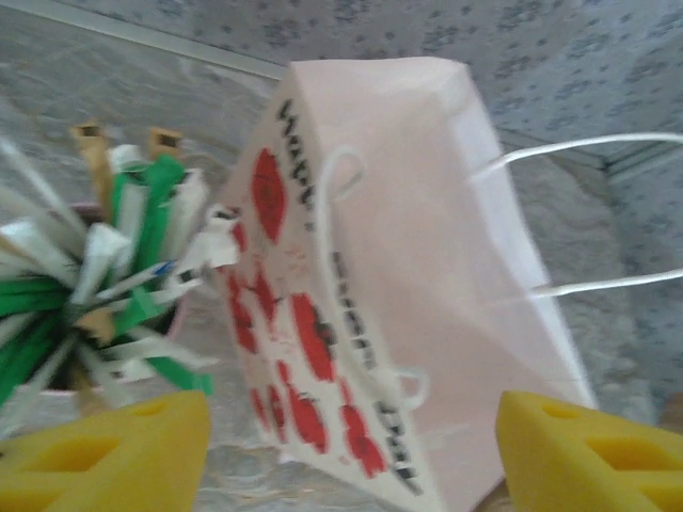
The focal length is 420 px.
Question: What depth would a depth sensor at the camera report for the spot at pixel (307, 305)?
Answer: 23.0 centimetres

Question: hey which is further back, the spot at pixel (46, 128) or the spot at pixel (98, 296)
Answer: The spot at pixel (46, 128)

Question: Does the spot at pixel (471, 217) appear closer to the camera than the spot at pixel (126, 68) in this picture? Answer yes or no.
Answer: Yes

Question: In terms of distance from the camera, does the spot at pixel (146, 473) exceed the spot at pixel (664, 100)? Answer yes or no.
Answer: No

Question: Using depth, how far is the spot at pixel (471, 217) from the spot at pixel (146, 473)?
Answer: 19.2 centimetres

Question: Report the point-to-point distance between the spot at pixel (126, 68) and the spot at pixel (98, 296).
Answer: 30.7 centimetres

